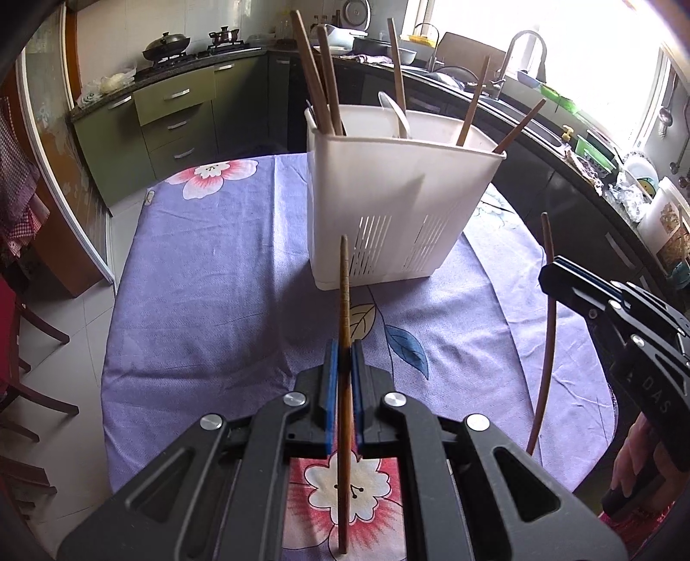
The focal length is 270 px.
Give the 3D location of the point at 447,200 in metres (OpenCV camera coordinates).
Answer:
(0.079, -0.062, 0.182)

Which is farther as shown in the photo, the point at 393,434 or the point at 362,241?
the point at 362,241

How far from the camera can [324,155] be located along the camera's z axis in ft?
0.44

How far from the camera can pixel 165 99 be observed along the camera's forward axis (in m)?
0.92

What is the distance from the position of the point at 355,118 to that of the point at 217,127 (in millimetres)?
1707

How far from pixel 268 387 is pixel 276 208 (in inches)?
8.49

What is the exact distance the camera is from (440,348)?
0.768ft

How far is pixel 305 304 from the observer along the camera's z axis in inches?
9.68

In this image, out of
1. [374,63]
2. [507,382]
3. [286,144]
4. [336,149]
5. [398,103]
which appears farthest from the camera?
[286,144]

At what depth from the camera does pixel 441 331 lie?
24.5cm

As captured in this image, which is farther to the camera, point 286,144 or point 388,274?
point 286,144

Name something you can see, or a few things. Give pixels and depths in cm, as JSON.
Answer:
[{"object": "wooden chopstick", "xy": [344, 285], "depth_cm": 14.3}, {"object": "white slotted utensil holder", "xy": [401, 190], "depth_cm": 16.6}, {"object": "purple flowered tablecloth", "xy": [216, 302], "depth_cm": 23.6}]

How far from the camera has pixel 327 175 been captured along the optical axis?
0.15 meters

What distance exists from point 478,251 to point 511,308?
88 millimetres

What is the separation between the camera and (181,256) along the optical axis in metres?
0.26

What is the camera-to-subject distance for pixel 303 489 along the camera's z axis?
0.15 metres

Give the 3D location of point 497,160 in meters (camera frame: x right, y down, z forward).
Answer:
(0.111, -0.089, 0.153)

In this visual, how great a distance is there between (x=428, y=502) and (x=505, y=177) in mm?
877
